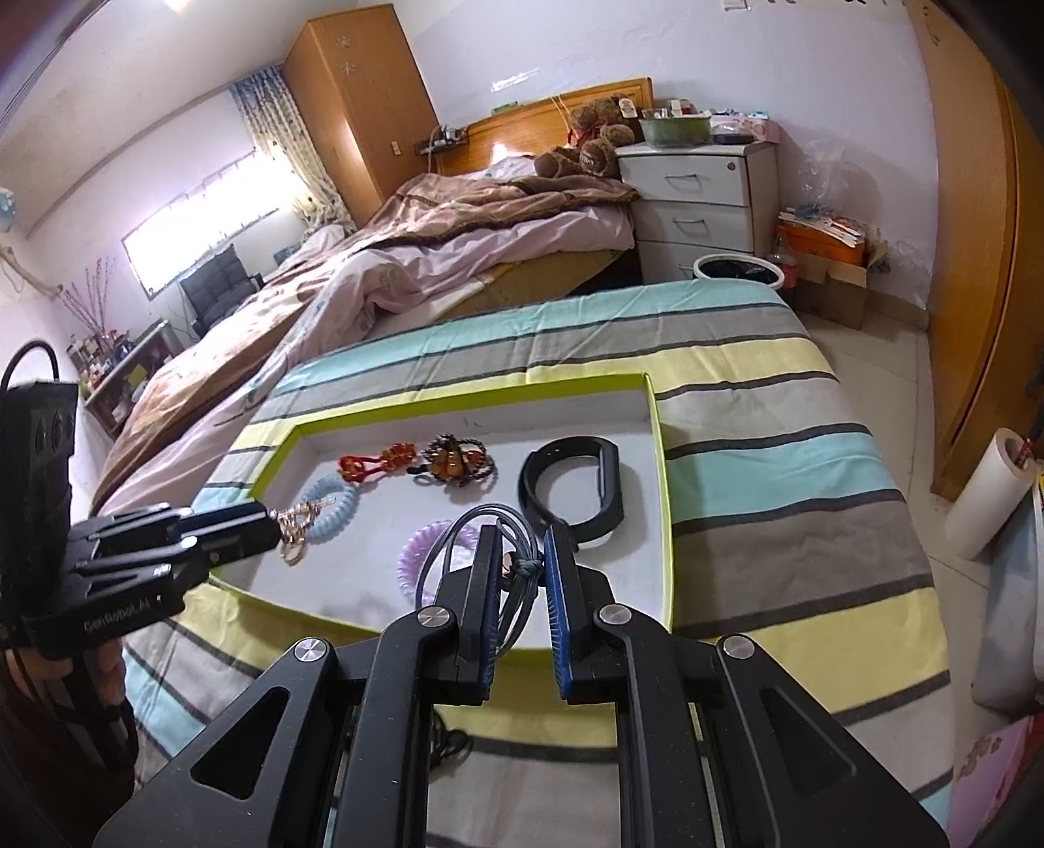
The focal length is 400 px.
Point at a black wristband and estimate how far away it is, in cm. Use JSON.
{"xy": [574, 445], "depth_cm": 22.1}
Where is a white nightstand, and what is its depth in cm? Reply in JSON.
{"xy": [712, 198], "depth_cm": 84.7}
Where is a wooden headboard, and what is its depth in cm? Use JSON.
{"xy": [530, 128], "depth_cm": 146.5}
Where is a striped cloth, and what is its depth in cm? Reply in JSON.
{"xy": [795, 543], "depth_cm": 14.8}
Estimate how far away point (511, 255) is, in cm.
90.0
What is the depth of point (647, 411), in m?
0.23
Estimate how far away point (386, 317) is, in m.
0.81
